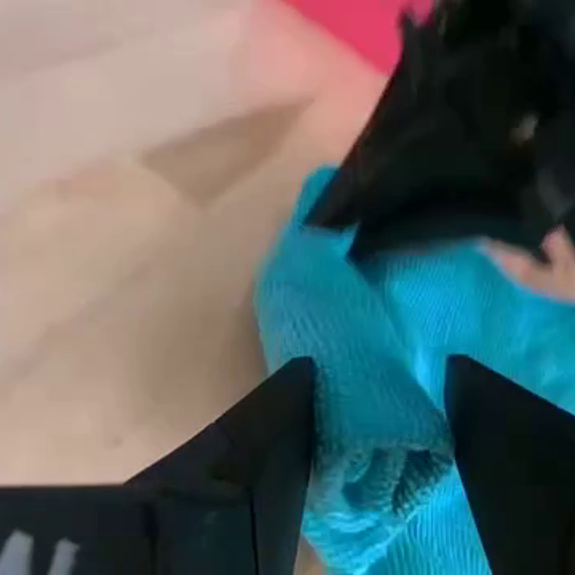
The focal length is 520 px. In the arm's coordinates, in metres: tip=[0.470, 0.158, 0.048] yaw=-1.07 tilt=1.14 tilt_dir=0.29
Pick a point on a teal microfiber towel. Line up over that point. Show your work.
Teal microfiber towel: pixel (388, 524)
Going straight down, the gripper lands at: (387, 376)
Error right in the picture ≈ 0.010 m
Error up in the picture ≈ -0.023 m
Picture right, in the arm's axes = (cos(yaw), sin(yaw)) = (cos(-1.07), sin(-1.07)) = (0.480, -0.877)
Picture up, in the arm's axes = (-sin(yaw), cos(yaw)) = (0.877, 0.480)
Move = error right · picture right + error up · picture up = 0.010 · (0.480, -0.877) + (-0.023) · (0.877, 0.480) = (-0.015, -0.020) m
New position = tip + move = (0.470, 0.158) + (-0.015, -0.020) = (0.455, 0.138) m
Length of the move = √((-0.015)² + (-0.020)²) = 0.025 m
Lined up before moving (within 0.02 m)? 0.025 ≥ 0.02, so no
